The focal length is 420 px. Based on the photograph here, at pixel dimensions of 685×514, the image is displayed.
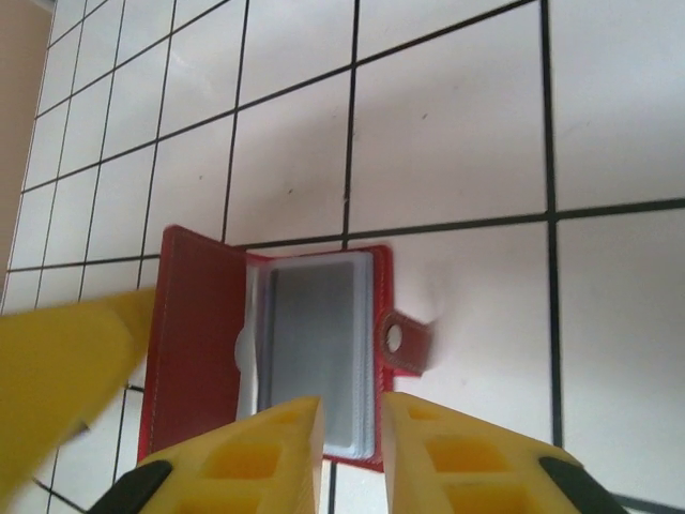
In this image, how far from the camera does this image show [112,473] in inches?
12.38

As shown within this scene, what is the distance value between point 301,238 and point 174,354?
3.71 inches

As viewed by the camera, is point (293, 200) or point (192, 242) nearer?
point (192, 242)

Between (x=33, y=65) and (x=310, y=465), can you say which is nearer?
(x=310, y=465)

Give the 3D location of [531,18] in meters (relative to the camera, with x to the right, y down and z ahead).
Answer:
(0.083, -0.107, 0.184)

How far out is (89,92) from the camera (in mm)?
456

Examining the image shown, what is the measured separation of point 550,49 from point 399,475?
18.4 centimetres

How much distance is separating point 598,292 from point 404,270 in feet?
0.26

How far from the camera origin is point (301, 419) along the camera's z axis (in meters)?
0.08

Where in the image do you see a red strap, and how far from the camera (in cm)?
[406,341], 17.4 cm

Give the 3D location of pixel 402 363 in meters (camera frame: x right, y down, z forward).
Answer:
(0.025, 0.042, 0.175)

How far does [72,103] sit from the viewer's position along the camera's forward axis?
48.0 centimetres

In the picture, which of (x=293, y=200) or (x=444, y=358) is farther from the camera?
(x=293, y=200)

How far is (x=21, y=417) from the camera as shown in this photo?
71 mm

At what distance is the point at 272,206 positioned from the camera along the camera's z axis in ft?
0.85

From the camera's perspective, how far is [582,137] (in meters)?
0.17

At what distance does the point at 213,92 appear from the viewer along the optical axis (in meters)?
0.32

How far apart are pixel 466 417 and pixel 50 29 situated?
73.2cm
